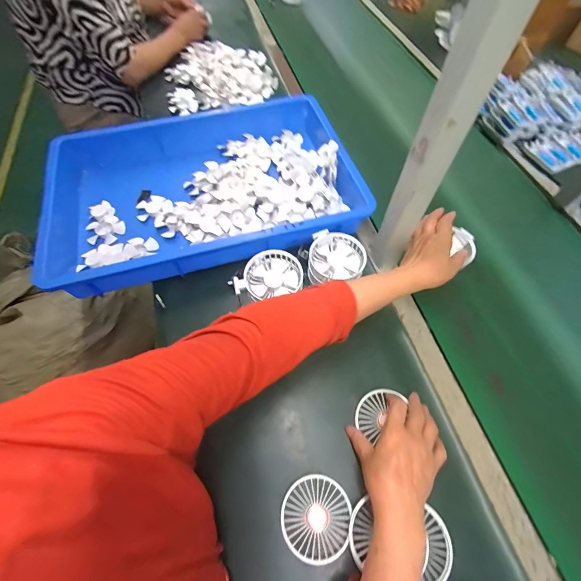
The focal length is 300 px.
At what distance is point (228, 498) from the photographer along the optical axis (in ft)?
1.278

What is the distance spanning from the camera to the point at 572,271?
535 millimetres

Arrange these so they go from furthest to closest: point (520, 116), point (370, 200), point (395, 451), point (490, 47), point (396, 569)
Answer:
point (520, 116) > point (370, 200) > point (395, 451) > point (396, 569) > point (490, 47)

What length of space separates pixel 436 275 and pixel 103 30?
2.980 ft

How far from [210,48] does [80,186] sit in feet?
1.959

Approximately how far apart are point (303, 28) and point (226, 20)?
0.269m

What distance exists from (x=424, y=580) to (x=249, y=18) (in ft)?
4.841

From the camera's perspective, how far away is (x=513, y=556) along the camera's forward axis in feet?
1.127

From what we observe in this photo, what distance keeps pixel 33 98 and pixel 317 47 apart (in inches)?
58.49

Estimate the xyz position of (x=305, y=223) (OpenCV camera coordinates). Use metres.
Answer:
(0.025, -0.113, 0.504)

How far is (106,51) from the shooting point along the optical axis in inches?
29.09

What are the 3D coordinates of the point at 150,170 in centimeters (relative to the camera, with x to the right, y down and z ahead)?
(-30.8, -26.4, 66.0)

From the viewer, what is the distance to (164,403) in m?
0.211

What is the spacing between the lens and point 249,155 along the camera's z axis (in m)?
0.654

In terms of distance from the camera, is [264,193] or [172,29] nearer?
[264,193]

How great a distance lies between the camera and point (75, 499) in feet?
0.507

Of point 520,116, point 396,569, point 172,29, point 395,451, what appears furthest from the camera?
point 172,29

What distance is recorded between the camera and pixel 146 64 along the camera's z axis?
837mm

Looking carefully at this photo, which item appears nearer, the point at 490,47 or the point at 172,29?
the point at 490,47

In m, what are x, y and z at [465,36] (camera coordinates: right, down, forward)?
(0.157, -0.228, 0.270)

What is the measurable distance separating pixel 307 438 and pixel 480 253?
46.1cm

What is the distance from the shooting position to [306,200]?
56.8 cm

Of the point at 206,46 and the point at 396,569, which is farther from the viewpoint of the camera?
the point at 206,46
